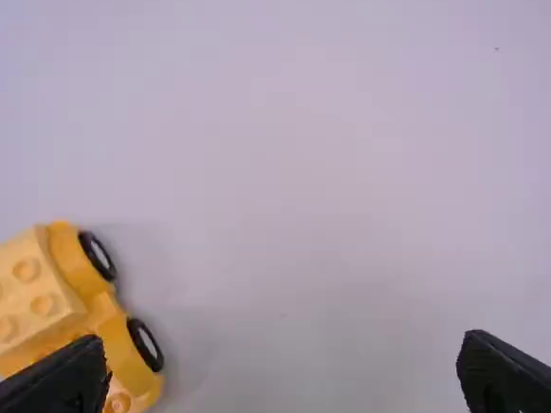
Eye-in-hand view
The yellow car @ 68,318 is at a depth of 6.0 in.
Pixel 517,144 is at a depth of 9.4 in.
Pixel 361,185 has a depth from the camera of 8.6 in.
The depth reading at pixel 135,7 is 9.5 in.
